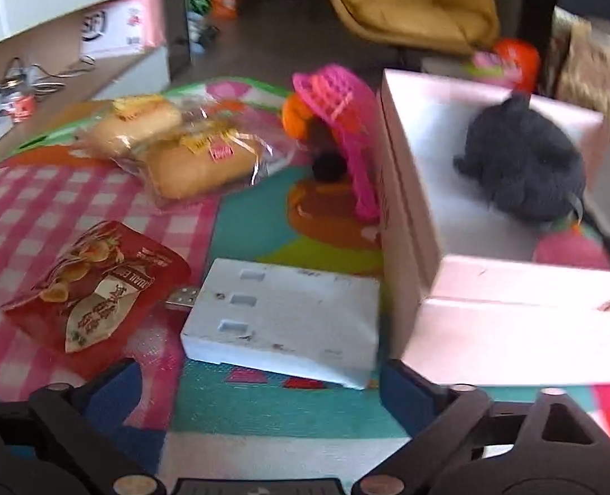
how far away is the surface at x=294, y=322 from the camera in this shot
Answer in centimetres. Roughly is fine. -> 17
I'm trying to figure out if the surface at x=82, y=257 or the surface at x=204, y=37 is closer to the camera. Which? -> surface at x=82, y=257
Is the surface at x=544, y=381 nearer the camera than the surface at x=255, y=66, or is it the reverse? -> surface at x=544, y=381
